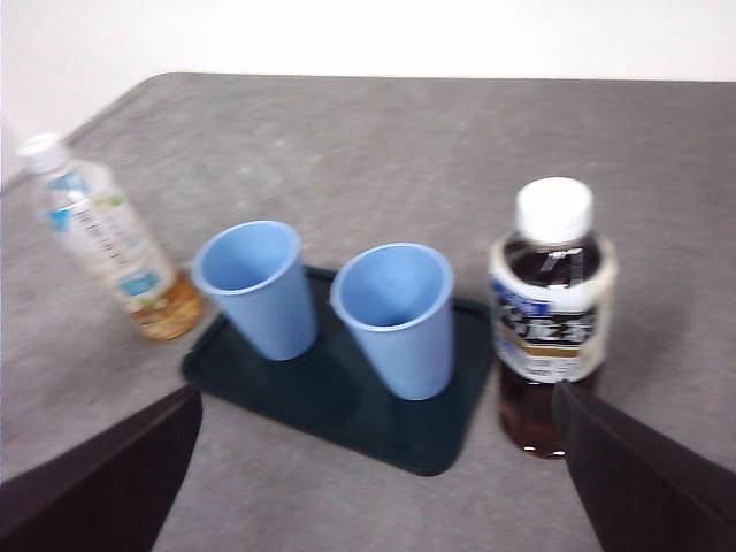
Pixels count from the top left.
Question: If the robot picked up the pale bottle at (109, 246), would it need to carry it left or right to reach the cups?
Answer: right

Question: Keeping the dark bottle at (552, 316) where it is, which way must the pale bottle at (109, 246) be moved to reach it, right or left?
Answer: right

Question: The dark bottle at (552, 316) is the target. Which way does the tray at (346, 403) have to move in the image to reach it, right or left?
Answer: right

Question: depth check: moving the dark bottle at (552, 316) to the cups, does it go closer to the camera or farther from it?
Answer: farther

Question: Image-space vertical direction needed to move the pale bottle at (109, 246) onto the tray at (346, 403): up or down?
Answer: down

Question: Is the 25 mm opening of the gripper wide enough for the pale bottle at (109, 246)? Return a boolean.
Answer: false

